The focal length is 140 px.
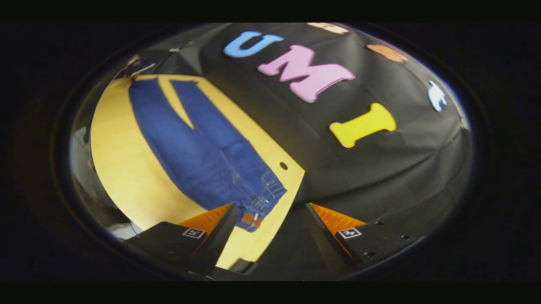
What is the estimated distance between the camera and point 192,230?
6.8 cm

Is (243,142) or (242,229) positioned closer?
(242,229)

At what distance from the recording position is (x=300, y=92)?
1.608ft

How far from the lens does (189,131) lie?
39.9 centimetres

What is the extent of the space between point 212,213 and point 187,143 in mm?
351

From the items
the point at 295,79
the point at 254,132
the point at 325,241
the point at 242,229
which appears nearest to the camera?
the point at 325,241

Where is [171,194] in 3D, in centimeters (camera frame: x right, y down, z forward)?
(-24.7, 11.0, 25.6)

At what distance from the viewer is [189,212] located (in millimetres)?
260

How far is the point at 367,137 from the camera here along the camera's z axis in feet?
1.52

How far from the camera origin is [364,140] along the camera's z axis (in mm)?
477

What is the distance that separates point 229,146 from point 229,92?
0.40 m

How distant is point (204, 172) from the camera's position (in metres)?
0.36

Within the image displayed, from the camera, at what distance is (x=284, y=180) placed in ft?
1.92

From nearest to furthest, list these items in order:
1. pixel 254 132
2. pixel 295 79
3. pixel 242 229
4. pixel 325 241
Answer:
1. pixel 325 241
2. pixel 242 229
3. pixel 295 79
4. pixel 254 132

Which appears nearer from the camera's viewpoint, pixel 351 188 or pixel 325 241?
pixel 325 241

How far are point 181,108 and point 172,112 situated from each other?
64mm

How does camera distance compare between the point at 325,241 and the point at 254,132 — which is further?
the point at 254,132

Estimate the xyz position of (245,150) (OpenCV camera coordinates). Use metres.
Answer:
(-0.103, -0.022, 0.538)

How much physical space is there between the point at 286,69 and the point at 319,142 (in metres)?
0.39

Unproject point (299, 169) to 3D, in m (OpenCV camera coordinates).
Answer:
(0.155, 0.085, 0.721)

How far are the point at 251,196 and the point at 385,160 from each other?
59.9 cm

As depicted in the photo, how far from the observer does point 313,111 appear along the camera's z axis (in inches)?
20.30

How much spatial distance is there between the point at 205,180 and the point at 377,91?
711mm
